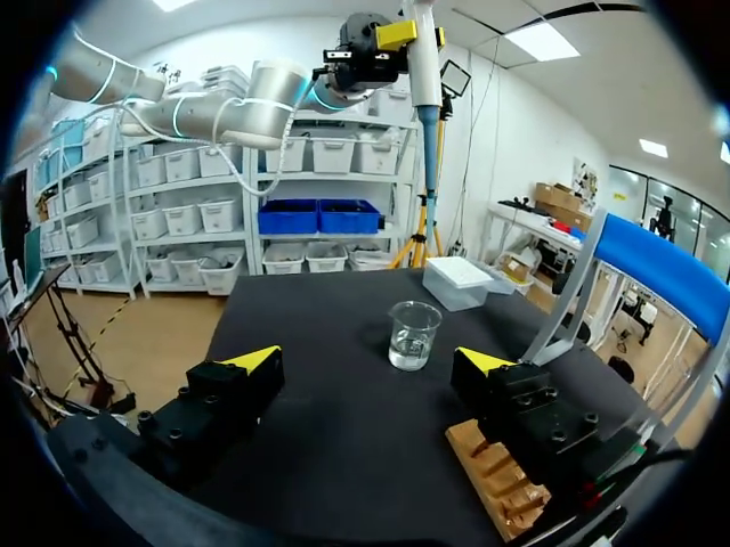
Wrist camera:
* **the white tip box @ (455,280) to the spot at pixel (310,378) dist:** 0.31 m.
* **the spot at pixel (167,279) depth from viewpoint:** 1.52 m.
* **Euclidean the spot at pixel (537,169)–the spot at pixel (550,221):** 1.43 m.
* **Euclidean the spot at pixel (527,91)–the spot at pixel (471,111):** 1.22 m.
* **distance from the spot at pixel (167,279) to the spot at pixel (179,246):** 0.31 m.
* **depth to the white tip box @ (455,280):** 0.44 m.
